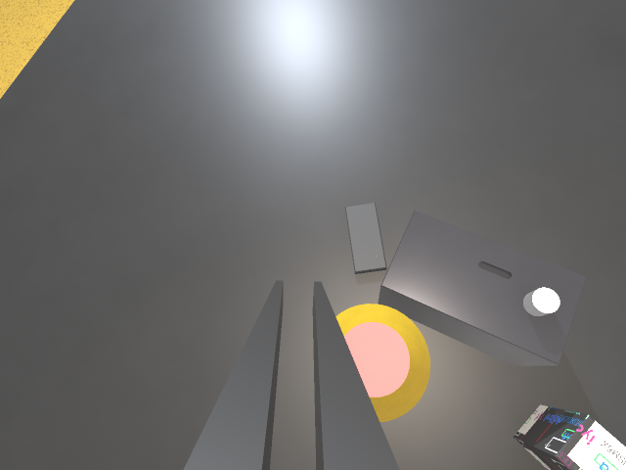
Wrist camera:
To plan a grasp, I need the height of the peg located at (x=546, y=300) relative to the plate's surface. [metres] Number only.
0.012
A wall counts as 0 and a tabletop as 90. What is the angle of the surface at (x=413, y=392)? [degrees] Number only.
33
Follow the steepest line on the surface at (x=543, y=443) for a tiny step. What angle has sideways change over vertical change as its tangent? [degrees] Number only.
0
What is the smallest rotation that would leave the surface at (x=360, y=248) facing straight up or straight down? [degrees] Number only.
0
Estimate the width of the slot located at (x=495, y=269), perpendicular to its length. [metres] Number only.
0.004
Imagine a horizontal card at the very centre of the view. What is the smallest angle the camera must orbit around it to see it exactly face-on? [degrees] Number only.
20
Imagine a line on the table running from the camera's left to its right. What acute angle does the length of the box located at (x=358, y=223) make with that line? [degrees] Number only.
84
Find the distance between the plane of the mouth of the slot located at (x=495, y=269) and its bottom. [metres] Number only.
0.004
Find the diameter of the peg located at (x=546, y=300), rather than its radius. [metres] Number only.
0.013
